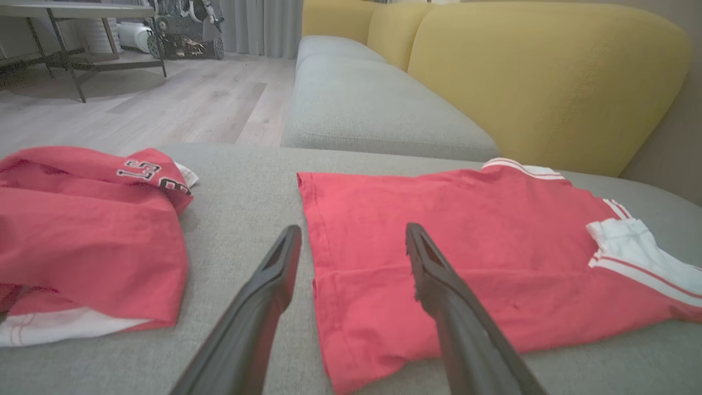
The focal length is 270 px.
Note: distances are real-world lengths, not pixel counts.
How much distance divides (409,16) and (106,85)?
6.587 feet

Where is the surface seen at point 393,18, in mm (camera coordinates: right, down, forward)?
(285, -1293, 1782)

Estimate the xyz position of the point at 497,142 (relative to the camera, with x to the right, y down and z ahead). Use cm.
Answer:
(42.2, -19.2, 76.8)

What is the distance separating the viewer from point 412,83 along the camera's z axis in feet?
3.462

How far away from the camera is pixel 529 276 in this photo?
0.233 metres

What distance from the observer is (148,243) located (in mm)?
186

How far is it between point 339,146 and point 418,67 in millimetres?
1025

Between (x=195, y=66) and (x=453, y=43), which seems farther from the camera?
(x=195, y=66)

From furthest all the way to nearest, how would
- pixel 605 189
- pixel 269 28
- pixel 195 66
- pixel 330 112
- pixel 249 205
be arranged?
pixel 269 28
pixel 195 66
pixel 330 112
pixel 605 189
pixel 249 205

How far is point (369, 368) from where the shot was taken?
0.165 metres

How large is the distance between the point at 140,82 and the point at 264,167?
2.200m

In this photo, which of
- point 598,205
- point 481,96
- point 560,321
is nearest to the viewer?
point 560,321

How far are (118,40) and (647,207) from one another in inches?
153.18

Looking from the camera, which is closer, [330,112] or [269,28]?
[330,112]

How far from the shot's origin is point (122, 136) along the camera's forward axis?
117.3 cm

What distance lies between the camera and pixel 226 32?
312.7cm

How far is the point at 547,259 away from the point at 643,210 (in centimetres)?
30.1

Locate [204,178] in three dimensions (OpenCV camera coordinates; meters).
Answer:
(-0.186, -0.039, 0.335)

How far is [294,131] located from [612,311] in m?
0.612

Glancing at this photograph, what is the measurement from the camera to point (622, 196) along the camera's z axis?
0.439m

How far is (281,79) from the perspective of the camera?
239.1 centimetres

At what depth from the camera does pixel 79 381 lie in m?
0.152

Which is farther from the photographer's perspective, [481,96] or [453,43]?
[453,43]
